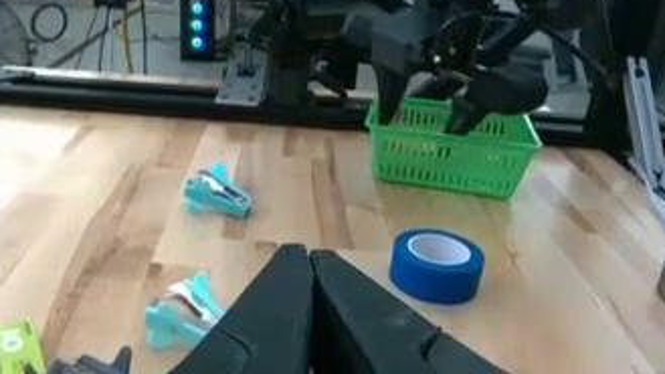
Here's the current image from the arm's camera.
The width of the blue roll is 56 mm.
As far as I can tell, the blue roll is 445 mm from the camera.
